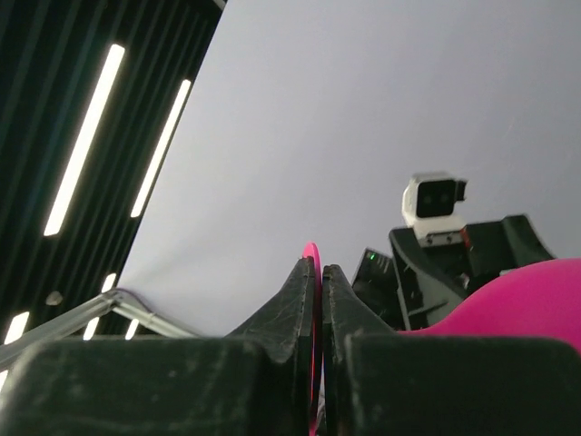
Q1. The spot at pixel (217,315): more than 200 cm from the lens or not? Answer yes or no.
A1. No

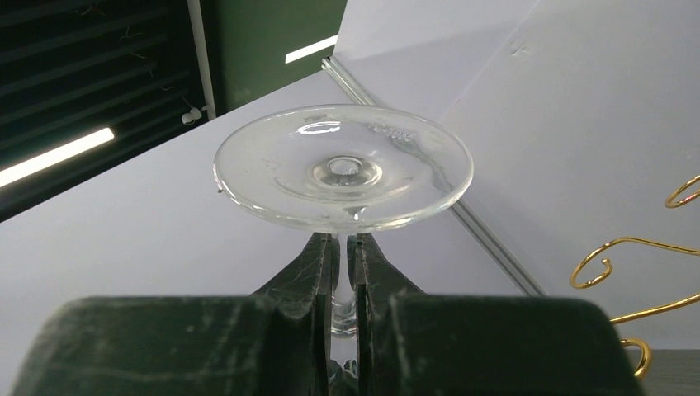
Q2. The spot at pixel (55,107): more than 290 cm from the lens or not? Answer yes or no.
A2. No

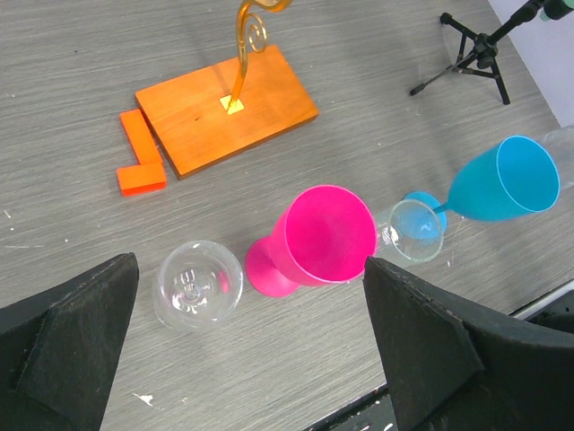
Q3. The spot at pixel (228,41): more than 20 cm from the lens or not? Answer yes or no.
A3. Yes

